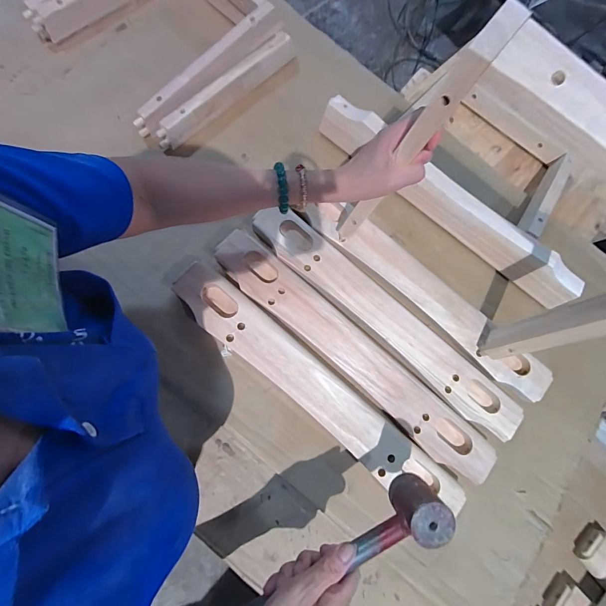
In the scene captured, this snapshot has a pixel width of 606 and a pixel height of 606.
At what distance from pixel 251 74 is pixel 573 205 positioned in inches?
26.21

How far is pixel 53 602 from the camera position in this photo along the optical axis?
0.170m

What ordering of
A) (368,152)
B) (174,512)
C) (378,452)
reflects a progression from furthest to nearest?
(378,452) → (368,152) → (174,512)

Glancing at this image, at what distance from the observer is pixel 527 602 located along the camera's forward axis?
0.568 meters

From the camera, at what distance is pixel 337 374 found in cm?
48.1

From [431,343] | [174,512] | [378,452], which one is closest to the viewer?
[174,512]

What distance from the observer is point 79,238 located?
30.7cm

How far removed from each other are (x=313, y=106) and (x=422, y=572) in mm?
758

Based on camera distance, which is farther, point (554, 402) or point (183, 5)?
point (183, 5)

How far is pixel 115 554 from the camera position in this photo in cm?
20.9

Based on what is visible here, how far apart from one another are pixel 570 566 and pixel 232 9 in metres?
1.109

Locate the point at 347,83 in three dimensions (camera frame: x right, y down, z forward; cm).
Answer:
(8.4, -41.6, 65.0)

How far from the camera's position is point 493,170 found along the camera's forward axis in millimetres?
668

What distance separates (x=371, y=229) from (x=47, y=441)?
46.8 cm

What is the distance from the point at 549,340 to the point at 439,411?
0.168 m

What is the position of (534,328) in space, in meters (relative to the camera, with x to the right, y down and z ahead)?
(0.290, 0.031, 0.429)

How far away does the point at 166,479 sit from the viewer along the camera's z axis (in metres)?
0.266

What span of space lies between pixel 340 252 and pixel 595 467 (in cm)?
63.3

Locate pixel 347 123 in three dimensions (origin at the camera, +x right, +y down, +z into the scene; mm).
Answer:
(70, -284, 542)

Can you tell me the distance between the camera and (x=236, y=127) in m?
0.590

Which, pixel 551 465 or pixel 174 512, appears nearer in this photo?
pixel 174 512

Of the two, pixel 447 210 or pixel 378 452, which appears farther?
pixel 447 210

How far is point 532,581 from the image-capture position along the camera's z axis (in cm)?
57.6
